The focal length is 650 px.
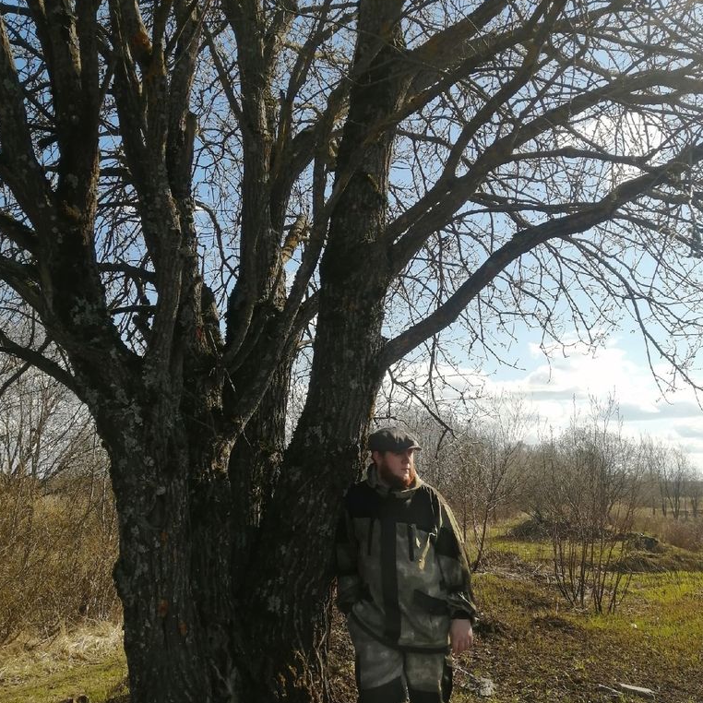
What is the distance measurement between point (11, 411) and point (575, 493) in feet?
26.8

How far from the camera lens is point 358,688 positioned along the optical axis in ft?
10.2

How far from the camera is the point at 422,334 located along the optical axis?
371 cm

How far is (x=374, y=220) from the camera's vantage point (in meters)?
3.91

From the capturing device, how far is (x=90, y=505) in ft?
26.4

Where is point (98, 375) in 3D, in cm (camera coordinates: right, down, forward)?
(-119, 11, 304)

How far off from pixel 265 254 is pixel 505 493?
876 centimetres

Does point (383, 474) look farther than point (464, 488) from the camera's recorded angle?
No

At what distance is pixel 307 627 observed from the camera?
10.7 ft

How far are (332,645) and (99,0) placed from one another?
15.2 ft

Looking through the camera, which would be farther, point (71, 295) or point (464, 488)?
point (464, 488)

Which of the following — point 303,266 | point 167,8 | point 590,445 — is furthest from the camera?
point 590,445

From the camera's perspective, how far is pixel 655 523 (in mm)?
22558

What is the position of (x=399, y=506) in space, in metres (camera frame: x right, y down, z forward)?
(0.24, 0.76, 3.20)

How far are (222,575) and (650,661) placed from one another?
514 cm

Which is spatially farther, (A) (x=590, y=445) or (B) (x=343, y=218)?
(A) (x=590, y=445)

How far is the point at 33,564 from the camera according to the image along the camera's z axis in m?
7.26

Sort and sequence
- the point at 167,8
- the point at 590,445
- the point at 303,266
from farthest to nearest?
the point at 590,445
the point at 303,266
the point at 167,8

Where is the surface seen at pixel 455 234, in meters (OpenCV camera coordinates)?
(0.91, -1.03, 5.69)

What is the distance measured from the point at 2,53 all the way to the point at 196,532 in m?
2.48

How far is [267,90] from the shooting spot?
4.43 m

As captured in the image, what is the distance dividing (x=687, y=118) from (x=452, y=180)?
1.51 meters

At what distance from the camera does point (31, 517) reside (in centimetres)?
736
